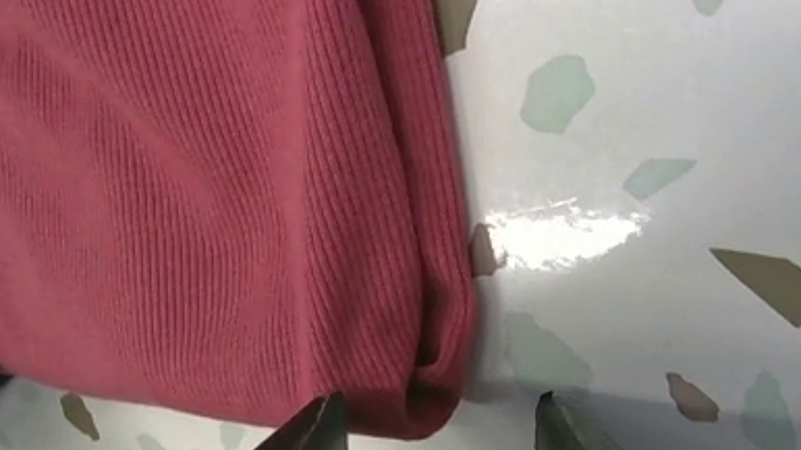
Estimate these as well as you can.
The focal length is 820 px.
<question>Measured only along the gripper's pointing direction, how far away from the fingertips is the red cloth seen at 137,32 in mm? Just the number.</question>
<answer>60</answer>
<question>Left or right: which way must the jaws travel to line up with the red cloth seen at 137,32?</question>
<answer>left</answer>
